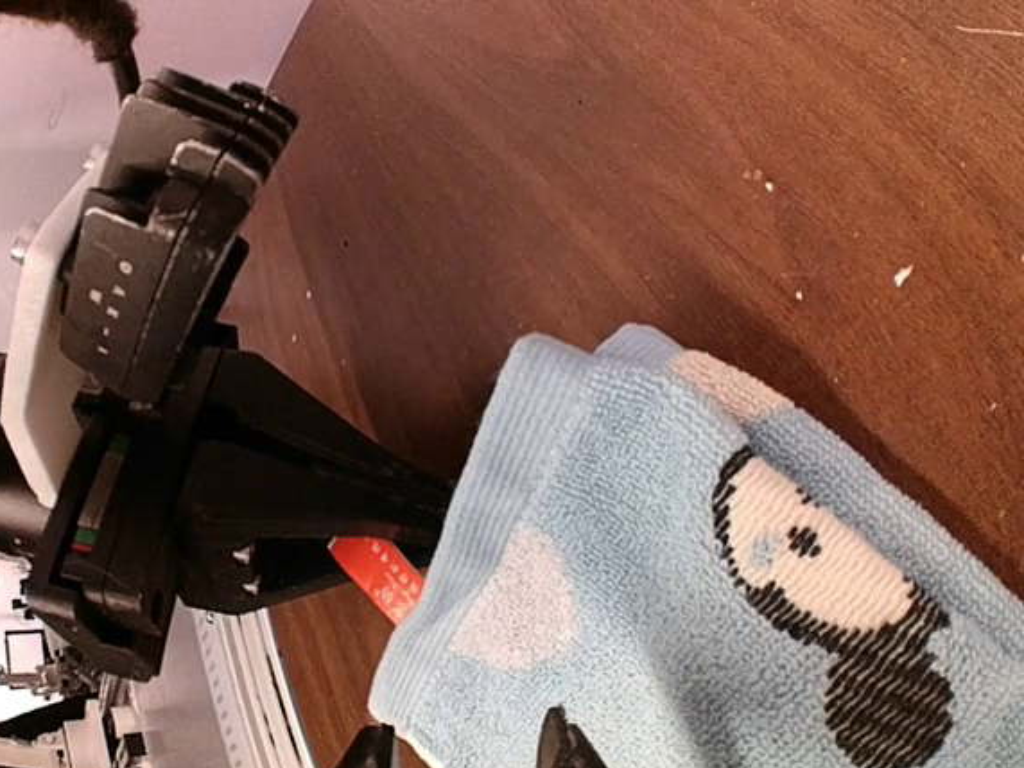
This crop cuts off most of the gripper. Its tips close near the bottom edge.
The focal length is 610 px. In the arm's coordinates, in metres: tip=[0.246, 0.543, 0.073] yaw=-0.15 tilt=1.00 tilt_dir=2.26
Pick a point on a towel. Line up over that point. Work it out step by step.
Towel: at (671, 560)
Going straight down, the gripper lands at: (606, 706)
Offset right in the picture ≈ 0.019 m
Offset up in the picture ≈ 0.031 m
Picture right, in the arm's axes = (cos(yaw), sin(yaw)) = (cos(-0.15), sin(-0.15)) = (0.989, -0.149)
Picture up, in the arm's axes = (-sin(yaw), cos(yaw)) = (0.149, 0.989)
Move = offset right * picture right + offset up * picture up = 0.019 * (0.989, -0.149) + 0.031 * (0.149, 0.989) = (0.023, 0.028) m
New position = tip + move = (0.246, 0.543) + (0.023, 0.028) = (0.269, 0.571) m
Length of the move = sqrt(0.023^2 + 0.028^2) = 0.036 m
Lined up before the move (within 0.02 m)? 0.036 >= 0.02, so no
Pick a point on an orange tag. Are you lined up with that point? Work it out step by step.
Orange tag: at (372, 564)
Going straight down, the gripper lands at: (606, 706)
Offset right in the picture ≈ -0.060 m
Offset up in the picture ≈ 0.030 m
Picture right, in the arm's axes = (cos(yaw), sin(yaw)) = (cos(-0.15), sin(-0.15)) = (0.989, -0.149)
Picture up, in the arm's axes = (-sin(yaw), cos(yaw)) = (0.149, 0.989)
Move = offset right * picture right + offset up * picture up = -0.060 * (0.989, -0.149) + 0.030 * (0.149, 0.989) = (-0.055, 0.039) m
New position = tip + move = (0.246, 0.543) + (-0.055, 0.039) = (0.191, 0.582) m
Length of the move = sqrt((-0.055)^2 + 0.039^2) = 0.067 m
Lined up (within 0.02 m)? 0.067 >= 0.02, so no
